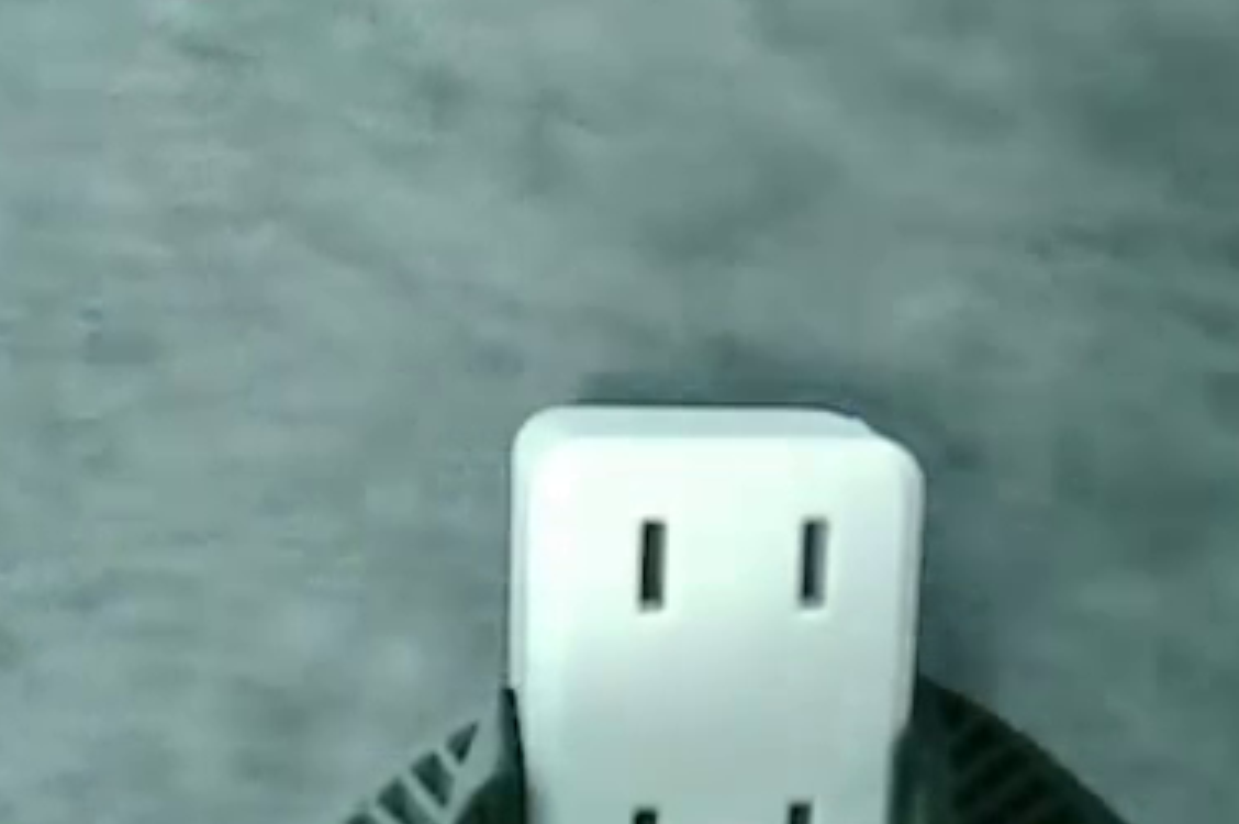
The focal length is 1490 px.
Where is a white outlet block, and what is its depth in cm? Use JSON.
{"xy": [713, 677], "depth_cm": 11.4}
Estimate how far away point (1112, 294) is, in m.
0.150
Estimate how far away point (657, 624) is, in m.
0.113
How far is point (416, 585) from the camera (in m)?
0.142
